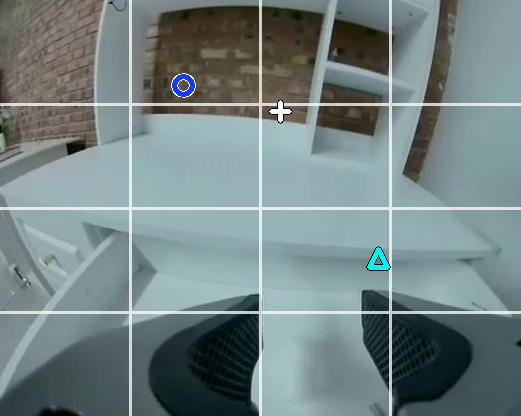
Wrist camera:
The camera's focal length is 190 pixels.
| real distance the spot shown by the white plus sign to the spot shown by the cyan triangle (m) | 0.692 |
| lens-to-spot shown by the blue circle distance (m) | 0.711 |
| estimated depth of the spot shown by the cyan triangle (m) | 0.179 |
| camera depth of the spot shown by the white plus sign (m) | 0.708 |
